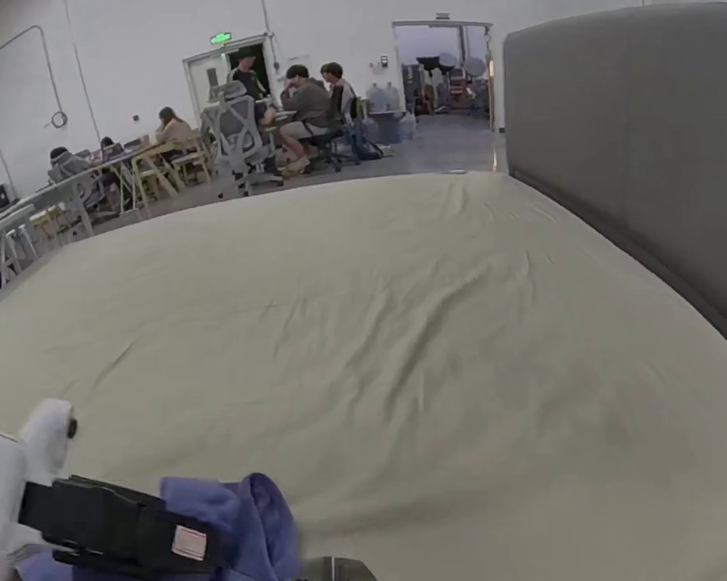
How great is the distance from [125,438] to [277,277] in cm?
40.9

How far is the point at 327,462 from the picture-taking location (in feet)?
1.139

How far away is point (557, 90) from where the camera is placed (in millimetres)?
915

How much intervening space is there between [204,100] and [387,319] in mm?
7245

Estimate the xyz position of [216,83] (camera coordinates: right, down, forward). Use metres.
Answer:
(-2.408, -3.750, 6.185)

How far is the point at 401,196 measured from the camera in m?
1.170

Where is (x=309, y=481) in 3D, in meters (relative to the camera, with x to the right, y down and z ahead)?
(-0.048, 0.172, 0.328)

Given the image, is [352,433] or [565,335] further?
[565,335]

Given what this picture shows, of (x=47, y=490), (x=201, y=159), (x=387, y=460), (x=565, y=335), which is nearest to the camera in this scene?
(x=47, y=490)

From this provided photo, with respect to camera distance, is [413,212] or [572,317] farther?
[413,212]

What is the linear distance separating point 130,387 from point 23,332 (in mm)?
562

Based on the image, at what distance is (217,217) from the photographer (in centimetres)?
126.5

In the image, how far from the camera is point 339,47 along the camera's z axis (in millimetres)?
6126

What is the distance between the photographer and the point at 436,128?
22.567ft

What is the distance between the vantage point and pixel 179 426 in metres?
0.407

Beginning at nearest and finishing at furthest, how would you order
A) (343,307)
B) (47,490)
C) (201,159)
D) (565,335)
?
(47,490)
(565,335)
(343,307)
(201,159)

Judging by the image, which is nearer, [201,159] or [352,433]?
[352,433]

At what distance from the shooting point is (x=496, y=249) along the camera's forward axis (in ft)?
2.501

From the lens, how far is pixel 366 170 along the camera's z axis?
4.358 meters

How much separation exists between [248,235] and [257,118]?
3127 millimetres

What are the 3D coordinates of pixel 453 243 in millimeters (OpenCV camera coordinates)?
(180, -99, 798)

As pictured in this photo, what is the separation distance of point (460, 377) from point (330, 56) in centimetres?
711.9

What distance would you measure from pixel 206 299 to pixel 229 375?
0.849 feet
